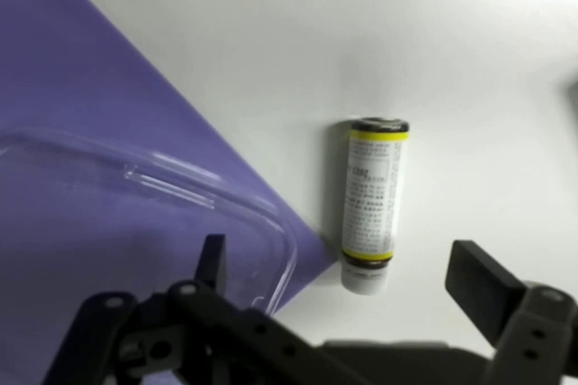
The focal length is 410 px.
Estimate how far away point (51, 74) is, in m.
0.171
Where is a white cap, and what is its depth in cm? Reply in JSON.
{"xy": [363, 281], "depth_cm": 18.7}
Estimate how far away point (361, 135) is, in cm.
16.9
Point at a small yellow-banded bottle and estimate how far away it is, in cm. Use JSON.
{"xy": [378, 134], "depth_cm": 16.5}
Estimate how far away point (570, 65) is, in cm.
18.1
